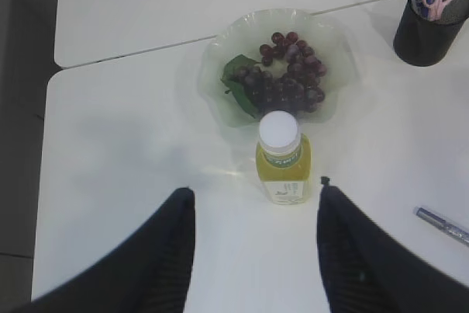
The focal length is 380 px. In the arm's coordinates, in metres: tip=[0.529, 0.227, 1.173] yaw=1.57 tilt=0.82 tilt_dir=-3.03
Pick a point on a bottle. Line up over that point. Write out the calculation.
Bottle: at (283, 159)
Spot straight below the gripper: (289, 277)
Error right in the image ≈ 0.002 m
Error up in the image ≈ 0.099 m
Image right, in the arm's axes = (cos(yaw), sin(yaw)) = (cos(1.57), sin(1.57)) = (0.001, 1.000)
Image up, in the arm's axes = (-sin(yaw), cos(yaw)) = (-1.000, 0.001)
Move = error right × image right + error up × image up = 0.002 × (0.001, 1.000) + 0.099 × (-1.000, 0.001) = (-0.099, 0.002) m
Goal = tip + move = (0.529, 0.227) + (-0.099, 0.002) = (0.430, 0.229) m
Distance to move = √((-0.099)² + 0.002²) = 0.099 m
Lined up to begin with (within 0.02 m)? 0.099 ≥ 0.02, so no
